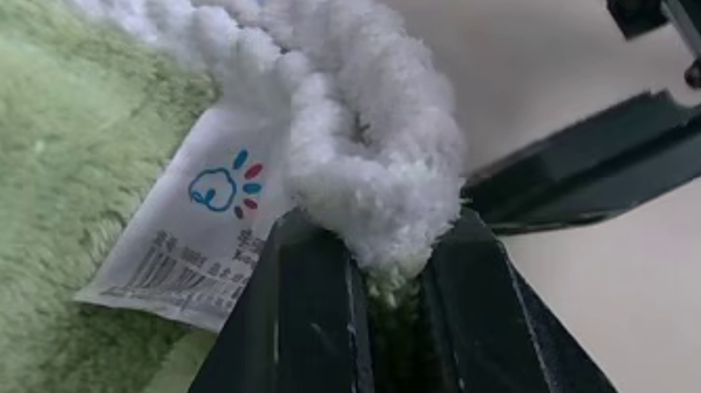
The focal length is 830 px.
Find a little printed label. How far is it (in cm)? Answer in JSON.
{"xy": [197, 226], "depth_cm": 11.4}
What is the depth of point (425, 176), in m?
0.082
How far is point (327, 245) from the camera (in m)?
0.076
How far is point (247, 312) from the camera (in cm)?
7.0
